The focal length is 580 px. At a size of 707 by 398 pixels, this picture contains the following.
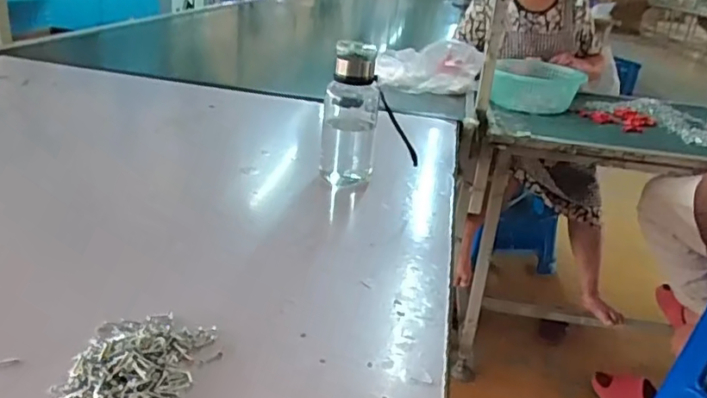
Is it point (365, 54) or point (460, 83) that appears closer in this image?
point (365, 54)

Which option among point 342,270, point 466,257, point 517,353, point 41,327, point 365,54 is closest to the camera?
point 342,270

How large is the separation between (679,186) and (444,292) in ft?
3.297

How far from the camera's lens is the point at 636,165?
1.456 m

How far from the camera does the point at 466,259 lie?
2043 mm

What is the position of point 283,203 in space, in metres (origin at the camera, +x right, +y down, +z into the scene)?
(-0.112, 0.008, 0.933)

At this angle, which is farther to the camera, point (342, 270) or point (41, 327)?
point (41, 327)

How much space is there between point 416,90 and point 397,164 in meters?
0.741

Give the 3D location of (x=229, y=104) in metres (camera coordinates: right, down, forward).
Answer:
(-0.320, -0.244, 1.509)

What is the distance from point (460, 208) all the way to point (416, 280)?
3.092ft

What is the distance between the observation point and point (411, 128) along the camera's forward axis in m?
1.465

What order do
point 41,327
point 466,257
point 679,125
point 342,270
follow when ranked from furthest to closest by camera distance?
point 466,257 → point 679,125 → point 41,327 → point 342,270

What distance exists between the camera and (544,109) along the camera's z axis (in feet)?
5.397

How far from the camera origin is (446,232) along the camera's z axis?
2.766 ft

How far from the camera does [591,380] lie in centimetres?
182.8

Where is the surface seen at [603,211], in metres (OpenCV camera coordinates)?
(0.855, 0.043, 2.002)

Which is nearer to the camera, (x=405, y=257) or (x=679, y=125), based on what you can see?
(x=405, y=257)

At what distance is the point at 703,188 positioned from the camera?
4.548 feet

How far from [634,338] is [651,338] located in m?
0.052

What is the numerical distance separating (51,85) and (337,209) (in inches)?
36.10

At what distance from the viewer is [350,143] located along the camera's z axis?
97.1cm

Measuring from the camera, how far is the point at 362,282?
69.1 cm

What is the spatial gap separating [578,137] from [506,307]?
28.86 inches
